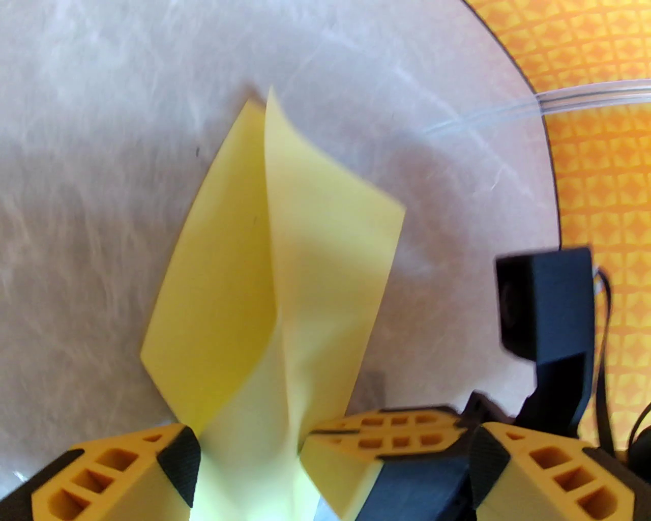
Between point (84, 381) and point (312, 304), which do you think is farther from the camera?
point (312, 304)

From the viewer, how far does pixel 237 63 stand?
0.117m

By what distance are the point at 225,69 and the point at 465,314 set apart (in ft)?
0.695

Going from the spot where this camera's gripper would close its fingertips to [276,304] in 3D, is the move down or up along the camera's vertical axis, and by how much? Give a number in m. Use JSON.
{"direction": "up", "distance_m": 0.034}

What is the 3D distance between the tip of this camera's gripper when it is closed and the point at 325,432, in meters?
0.045

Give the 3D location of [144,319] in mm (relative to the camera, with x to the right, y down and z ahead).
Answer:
(-58, 15, 98)

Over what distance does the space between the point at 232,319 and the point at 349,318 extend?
0.057 metres

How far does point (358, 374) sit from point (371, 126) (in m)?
0.127

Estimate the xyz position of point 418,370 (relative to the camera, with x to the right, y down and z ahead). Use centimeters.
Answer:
(5.6, 5.6, 19.1)

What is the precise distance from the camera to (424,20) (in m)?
0.220

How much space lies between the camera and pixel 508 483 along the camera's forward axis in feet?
0.207

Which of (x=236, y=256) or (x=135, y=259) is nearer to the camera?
(x=135, y=259)

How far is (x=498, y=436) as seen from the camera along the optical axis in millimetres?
76

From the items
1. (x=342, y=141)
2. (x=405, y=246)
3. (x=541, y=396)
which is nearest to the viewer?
(x=541, y=396)

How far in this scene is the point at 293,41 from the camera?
0.135 metres

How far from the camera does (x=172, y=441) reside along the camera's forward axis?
7.6 cm

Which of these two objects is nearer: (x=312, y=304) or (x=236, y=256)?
(x=236, y=256)

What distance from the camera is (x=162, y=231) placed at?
10.2 centimetres

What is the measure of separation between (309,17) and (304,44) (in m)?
0.023

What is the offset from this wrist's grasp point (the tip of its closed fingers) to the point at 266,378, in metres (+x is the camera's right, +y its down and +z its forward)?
(-0.017, -0.006, 0.034)

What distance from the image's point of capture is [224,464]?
11.1 centimetres

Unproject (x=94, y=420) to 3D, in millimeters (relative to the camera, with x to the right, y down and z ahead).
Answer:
(-75, 47, 83)

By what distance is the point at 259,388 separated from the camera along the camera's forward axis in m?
0.124

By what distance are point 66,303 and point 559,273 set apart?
0.535 ft

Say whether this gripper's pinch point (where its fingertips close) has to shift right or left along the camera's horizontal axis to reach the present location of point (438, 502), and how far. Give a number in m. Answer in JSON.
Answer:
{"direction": "right", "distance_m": 0.048}

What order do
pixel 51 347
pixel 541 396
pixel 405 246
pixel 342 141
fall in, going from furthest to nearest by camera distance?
pixel 405 246 → pixel 342 141 → pixel 541 396 → pixel 51 347
